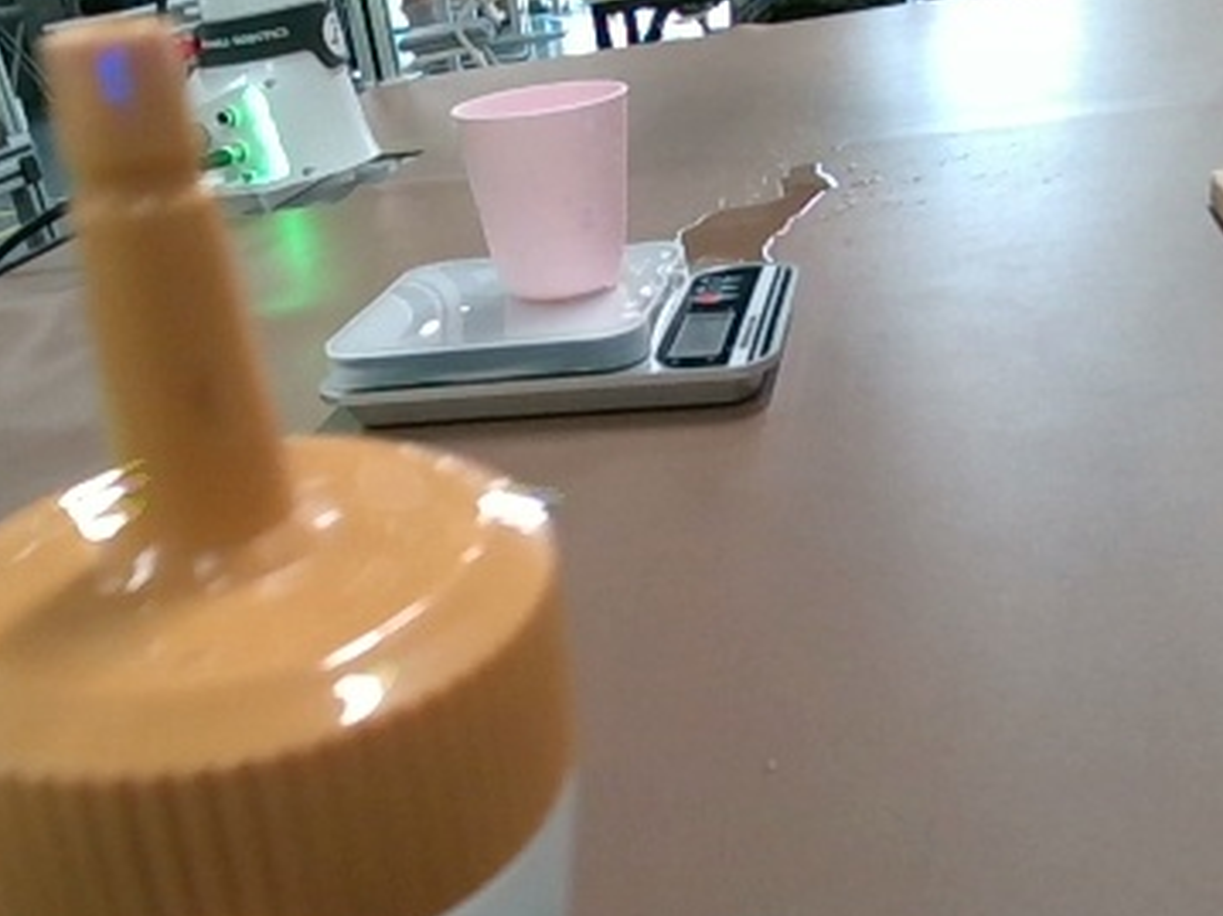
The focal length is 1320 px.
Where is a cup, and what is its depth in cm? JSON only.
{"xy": [550, 182], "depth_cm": 55.4}
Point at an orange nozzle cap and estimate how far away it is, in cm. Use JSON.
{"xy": [226, 675], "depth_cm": 9.3}
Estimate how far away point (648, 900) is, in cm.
29.1
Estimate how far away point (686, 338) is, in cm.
56.6
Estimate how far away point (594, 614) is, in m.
0.407
